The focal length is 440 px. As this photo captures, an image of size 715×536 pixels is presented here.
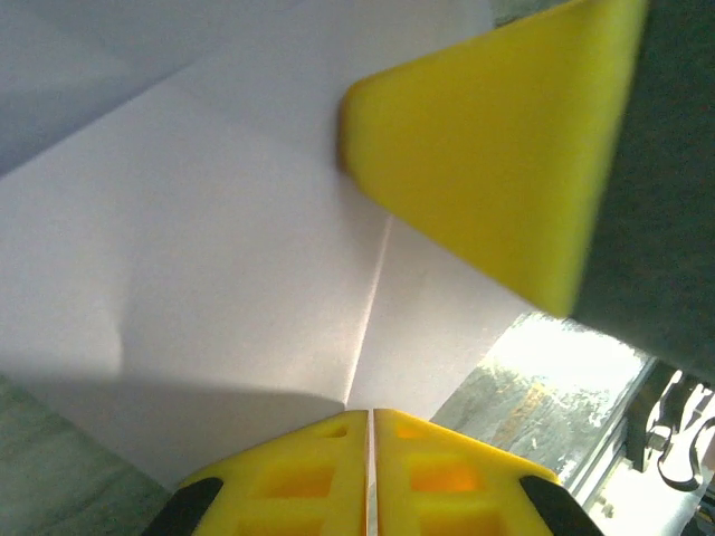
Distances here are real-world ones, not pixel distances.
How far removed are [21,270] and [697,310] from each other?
0.251 feet

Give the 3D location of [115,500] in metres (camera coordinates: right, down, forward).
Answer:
(-0.037, 0.035, 0.065)

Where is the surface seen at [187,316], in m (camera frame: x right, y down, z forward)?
(-0.026, 0.007, 0.064)

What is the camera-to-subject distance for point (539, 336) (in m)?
0.142

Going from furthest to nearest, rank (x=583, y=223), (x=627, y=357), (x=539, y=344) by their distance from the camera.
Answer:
(x=627, y=357) → (x=539, y=344) → (x=583, y=223)

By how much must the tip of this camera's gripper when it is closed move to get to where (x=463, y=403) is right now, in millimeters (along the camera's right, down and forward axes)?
(27, 3, 30)

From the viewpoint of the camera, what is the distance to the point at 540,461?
177 millimetres

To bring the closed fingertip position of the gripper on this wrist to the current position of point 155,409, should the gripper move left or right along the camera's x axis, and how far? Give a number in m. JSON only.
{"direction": "left", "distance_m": 0.032}

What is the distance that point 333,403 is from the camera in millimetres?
89

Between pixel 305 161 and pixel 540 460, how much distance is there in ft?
0.540

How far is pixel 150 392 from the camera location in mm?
64

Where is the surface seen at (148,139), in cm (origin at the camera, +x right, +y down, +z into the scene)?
(-2.7, -1.6, 5.4)

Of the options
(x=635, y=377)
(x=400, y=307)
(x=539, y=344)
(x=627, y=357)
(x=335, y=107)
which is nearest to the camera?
(x=335, y=107)

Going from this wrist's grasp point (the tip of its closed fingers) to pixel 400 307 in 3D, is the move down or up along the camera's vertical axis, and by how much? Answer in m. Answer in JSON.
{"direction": "up", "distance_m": 0.027}

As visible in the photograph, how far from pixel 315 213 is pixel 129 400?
0.039 m

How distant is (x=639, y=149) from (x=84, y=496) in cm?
8.3

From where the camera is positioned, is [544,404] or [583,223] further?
[544,404]

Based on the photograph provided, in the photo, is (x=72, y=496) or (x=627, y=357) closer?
(x=72, y=496)

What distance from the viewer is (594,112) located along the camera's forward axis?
4.3cm

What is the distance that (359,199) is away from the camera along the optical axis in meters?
0.078

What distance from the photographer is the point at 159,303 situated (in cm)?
6.1

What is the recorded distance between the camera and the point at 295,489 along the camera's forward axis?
7.2cm

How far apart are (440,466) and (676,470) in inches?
10.50

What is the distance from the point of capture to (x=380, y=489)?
6.1cm

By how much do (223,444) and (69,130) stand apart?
0.175ft

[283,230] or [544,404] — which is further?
[544,404]

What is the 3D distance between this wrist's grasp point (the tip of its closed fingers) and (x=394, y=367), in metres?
0.015
